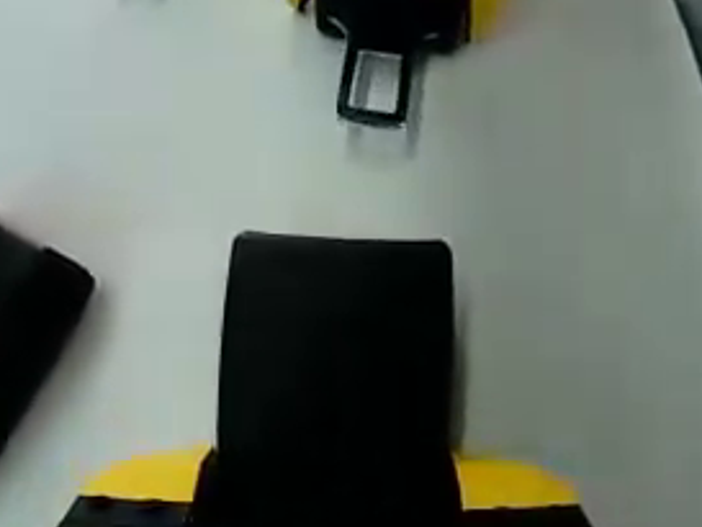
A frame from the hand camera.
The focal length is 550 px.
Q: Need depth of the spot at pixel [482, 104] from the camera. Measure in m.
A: 0.176m.
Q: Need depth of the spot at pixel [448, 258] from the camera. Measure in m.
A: 0.128m.
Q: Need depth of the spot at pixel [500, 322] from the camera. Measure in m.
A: 0.152m.
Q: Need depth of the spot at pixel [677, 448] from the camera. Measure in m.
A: 0.141m.
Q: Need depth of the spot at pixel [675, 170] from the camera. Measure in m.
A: 0.172m.
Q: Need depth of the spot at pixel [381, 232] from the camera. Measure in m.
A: 0.159m.
